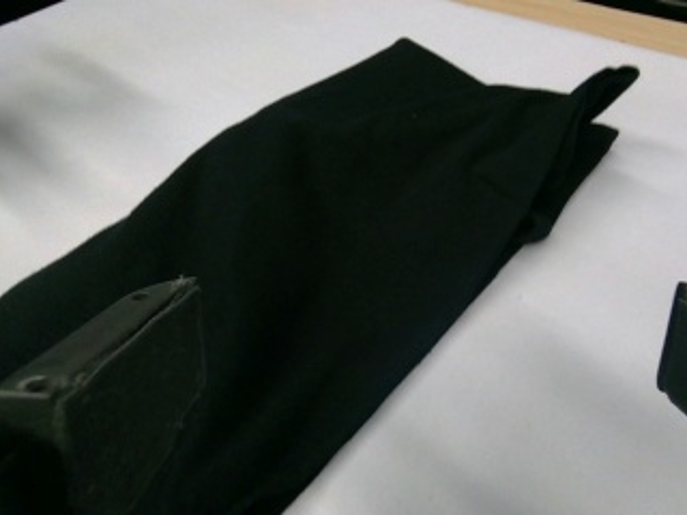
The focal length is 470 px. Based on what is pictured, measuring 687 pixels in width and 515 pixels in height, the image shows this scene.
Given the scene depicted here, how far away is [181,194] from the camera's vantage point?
261 millimetres

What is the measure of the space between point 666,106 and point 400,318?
226 millimetres

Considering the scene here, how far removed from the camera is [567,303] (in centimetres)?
20.3

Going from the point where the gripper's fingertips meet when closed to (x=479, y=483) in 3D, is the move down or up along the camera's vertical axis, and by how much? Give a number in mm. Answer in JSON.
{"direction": "down", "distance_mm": 74}

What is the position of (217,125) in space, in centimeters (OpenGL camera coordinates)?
(-8.8, 9.4, -34.0)

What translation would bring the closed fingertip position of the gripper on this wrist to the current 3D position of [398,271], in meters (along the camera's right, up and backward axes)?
(0.009, 0.002, -0.119)

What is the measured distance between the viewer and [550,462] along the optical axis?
6.48 inches

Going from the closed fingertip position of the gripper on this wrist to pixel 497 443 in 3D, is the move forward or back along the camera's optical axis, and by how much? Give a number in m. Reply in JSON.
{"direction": "forward", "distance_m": 0.061}

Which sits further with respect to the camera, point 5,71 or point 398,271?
point 5,71

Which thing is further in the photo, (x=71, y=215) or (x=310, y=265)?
(x=71, y=215)

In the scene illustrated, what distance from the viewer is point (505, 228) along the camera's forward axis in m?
0.216

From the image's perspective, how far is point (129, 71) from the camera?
0.414m

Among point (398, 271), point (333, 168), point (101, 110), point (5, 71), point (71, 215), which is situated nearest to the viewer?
point (398, 271)

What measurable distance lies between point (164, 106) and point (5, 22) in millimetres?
356

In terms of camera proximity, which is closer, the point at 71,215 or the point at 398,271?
the point at 398,271

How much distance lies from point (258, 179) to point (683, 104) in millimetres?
266

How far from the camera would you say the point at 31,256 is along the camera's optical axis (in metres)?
0.283

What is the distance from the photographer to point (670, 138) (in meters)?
0.258

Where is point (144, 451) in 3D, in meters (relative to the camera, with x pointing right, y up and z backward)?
(-0.030, -0.029, -0.072)

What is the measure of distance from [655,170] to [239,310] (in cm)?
23.6

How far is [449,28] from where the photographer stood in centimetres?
37.9

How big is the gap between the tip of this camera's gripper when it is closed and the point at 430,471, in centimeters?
9.4

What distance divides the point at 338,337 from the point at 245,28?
0.343 meters

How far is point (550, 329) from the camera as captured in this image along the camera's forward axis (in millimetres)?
198

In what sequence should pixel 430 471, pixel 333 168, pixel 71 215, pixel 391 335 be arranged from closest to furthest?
pixel 430 471, pixel 391 335, pixel 333 168, pixel 71 215

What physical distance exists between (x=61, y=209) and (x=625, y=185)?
0.337 meters

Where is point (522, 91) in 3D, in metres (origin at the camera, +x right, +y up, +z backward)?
(0.100, 0.093, -0.251)
